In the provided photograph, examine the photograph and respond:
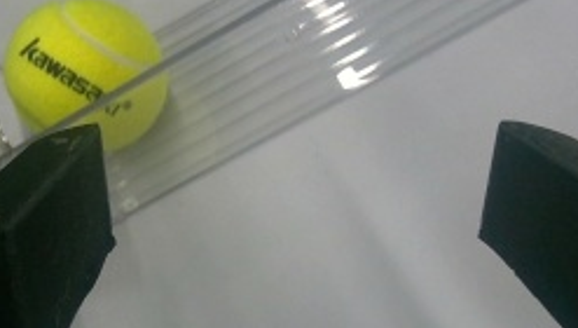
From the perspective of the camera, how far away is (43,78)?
0.191m

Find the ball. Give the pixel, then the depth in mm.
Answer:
[87,69], 194 mm

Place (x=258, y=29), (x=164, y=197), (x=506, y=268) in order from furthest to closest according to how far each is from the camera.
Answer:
(x=258, y=29)
(x=164, y=197)
(x=506, y=268)

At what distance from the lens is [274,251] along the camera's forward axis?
0.683 ft

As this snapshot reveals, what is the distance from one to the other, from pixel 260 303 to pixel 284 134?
0.075 meters

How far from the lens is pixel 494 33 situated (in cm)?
22.8

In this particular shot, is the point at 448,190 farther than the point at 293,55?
No

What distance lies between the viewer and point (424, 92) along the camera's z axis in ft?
0.735

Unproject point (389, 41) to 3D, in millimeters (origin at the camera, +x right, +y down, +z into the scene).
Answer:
(46, -57, 237)

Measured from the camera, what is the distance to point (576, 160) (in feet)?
0.274

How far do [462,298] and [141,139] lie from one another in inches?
6.23

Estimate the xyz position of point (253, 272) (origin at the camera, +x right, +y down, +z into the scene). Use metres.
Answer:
(-0.014, 0.044, 0.206)

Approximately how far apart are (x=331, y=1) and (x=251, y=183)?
0.333ft

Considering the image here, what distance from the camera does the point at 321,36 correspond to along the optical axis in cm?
24.6

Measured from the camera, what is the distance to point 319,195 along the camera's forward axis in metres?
0.214

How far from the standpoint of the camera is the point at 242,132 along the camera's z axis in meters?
0.234

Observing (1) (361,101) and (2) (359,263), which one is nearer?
(2) (359,263)
